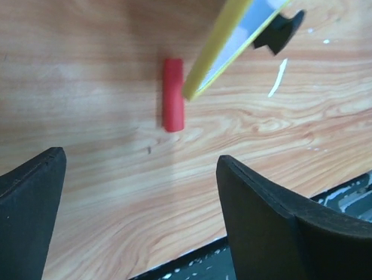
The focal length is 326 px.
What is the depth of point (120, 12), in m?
0.172
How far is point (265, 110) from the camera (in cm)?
24.4
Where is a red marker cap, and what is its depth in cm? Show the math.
Position in the image: (172, 94)
Opposite edges: (172, 58), (172, 132)
Apparent size = 132 - 58 = 74 px
Physical size ≈ 4.2 cm
Distance = focal length × physical size / apparent size = 326 × 4.2 / 74 = 18.5 cm
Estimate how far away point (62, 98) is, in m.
0.161
